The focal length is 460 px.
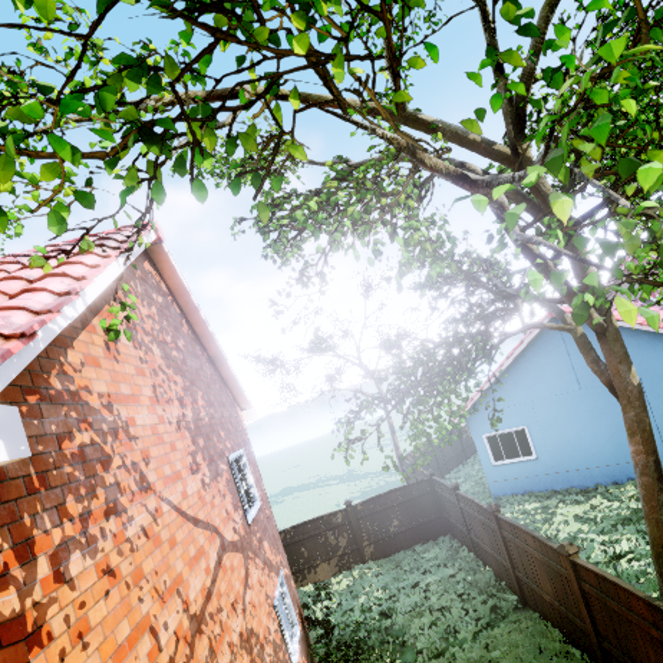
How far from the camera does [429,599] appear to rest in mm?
12357

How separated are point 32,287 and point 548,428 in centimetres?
1783

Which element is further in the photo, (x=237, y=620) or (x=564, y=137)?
(x=237, y=620)

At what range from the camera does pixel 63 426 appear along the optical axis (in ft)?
12.3

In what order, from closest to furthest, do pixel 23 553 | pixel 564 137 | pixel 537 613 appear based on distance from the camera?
pixel 564 137 → pixel 23 553 → pixel 537 613

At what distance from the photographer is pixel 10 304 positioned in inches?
138

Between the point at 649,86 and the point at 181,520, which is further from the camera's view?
the point at 181,520

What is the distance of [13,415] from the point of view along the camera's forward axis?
2700 millimetres

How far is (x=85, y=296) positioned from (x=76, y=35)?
2.54 m

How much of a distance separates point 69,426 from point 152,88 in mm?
2598

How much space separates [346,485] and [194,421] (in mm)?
28657

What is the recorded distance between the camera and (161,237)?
8102 millimetres

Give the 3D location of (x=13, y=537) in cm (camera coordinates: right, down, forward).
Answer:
(-184, 122, 278)

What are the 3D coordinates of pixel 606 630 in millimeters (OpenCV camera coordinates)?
(4601, 5008, 6871)

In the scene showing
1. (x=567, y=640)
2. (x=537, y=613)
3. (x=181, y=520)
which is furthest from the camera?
(x=537, y=613)

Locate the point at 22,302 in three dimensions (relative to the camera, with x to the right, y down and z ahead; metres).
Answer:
(-2.20, -0.19, 3.58)

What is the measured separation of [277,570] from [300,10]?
34.5 ft

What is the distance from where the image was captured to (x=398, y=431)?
61112 millimetres

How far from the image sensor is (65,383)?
4.02m

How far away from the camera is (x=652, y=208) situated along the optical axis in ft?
11.7

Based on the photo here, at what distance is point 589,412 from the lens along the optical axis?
53.4 feet

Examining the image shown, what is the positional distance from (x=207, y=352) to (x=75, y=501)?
7.21 m

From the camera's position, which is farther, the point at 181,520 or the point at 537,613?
the point at 537,613
